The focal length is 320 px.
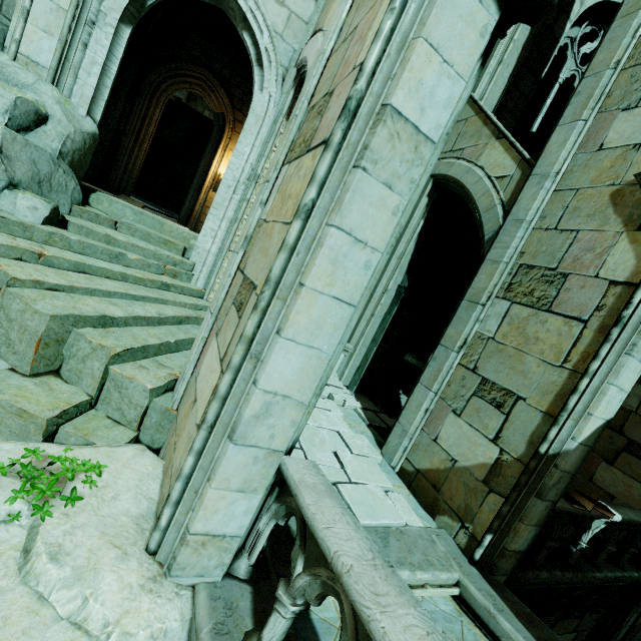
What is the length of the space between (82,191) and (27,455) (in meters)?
6.01

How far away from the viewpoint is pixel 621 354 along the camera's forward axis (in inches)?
156

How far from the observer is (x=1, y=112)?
490 cm

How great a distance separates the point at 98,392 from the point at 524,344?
20.1 feet

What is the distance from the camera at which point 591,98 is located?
17.5 feet

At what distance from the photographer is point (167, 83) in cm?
1090

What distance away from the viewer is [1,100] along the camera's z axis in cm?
488

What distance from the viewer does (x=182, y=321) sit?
6.12 metres

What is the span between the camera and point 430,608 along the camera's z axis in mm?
3869

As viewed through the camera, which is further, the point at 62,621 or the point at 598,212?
the point at 598,212

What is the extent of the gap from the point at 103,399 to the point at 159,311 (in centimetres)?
179

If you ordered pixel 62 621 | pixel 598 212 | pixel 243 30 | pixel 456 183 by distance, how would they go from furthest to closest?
pixel 456 183, pixel 243 30, pixel 598 212, pixel 62 621

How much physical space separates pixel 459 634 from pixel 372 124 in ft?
17.1

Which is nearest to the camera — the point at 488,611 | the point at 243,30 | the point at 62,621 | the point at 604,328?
the point at 62,621

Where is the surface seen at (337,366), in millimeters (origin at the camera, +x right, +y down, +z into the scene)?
(471, 1297, 9125)

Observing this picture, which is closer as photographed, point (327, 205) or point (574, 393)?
point (327, 205)

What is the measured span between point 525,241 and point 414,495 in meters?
4.83

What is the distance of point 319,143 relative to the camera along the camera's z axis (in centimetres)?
269

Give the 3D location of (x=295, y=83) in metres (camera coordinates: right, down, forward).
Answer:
(-0.51, -4.94, 6.69)

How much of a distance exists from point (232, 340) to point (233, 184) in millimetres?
5336

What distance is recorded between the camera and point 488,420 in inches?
197

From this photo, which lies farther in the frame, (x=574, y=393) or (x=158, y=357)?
(x=158, y=357)

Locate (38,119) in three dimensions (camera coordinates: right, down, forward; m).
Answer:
(-4.65, -3.31, 5.29)
